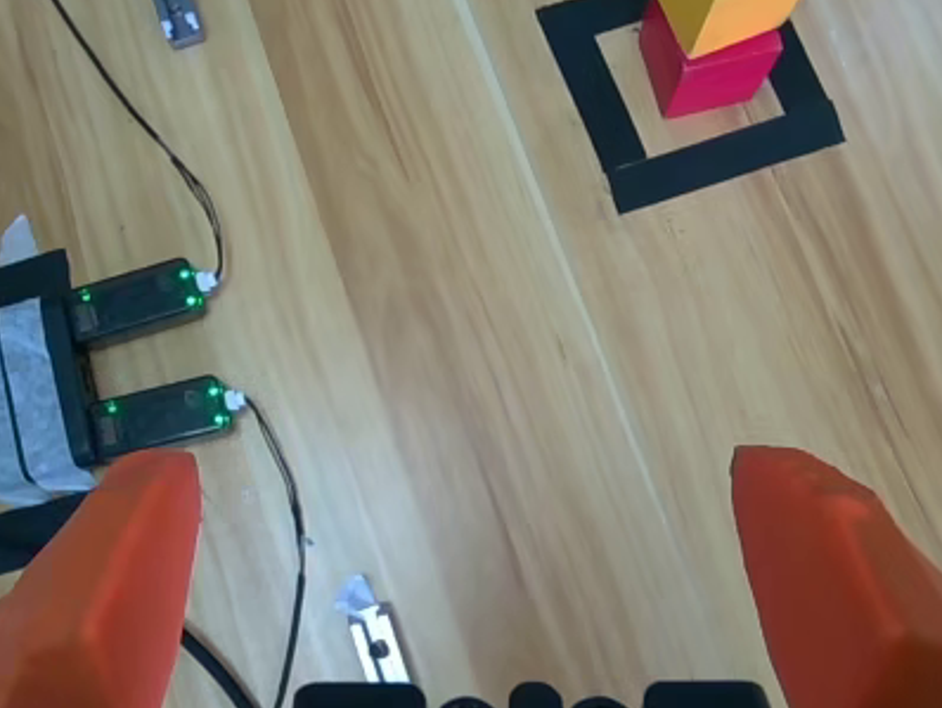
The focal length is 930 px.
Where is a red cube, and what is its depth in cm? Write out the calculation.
Pixel: (718, 79)
Opposite edges: (641, 51), (760, 84)
Size in the image = √((760 − 641)² + (84 − 51)²) = 123 px
Real size ≈ 5.0 cm
Distance = focal length × real size / size in the image = 930 × 5.0 / 123 = 37.8 cm
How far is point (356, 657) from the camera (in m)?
0.364
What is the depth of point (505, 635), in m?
0.363
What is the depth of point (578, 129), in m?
0.396
